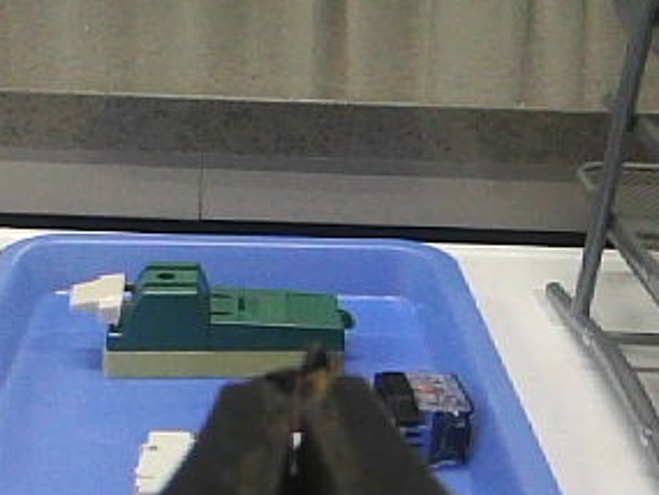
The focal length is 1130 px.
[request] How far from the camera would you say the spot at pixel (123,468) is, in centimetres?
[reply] About 49.6 centimetres.
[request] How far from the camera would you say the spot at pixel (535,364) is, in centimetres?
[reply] About 61.2 centimetres.
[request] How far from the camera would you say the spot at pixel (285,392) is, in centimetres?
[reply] About 11.8 centimetres.
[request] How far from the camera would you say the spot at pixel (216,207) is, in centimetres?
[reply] About 76.2 centimetres.
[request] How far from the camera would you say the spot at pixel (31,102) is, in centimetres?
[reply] About 72.7 centimetres.
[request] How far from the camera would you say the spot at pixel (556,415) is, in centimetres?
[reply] About 56.4 centimetres.
